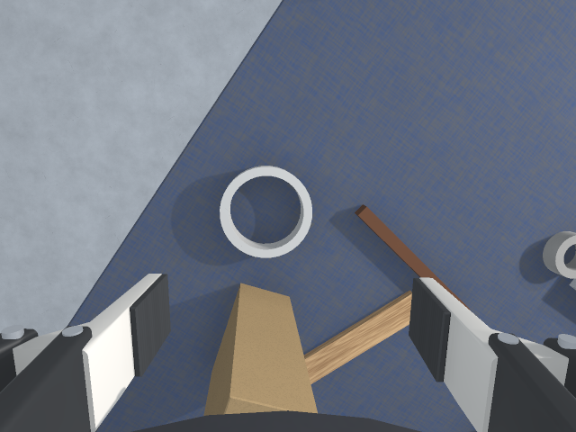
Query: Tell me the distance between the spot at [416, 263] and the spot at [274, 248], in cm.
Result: 15.9
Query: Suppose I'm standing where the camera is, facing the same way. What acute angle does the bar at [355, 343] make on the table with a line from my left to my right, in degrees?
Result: 31
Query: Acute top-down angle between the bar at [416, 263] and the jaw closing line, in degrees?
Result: 43
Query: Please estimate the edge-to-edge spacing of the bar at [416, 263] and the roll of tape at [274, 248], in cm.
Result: 5.1
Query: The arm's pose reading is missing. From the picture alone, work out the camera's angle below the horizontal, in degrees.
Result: 78
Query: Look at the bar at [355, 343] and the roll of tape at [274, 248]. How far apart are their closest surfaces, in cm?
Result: 12.3
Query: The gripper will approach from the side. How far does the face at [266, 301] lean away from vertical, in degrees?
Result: 0
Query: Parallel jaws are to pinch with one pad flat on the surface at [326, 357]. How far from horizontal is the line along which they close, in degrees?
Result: 90
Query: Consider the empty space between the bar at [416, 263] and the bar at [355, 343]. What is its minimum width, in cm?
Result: 1.9
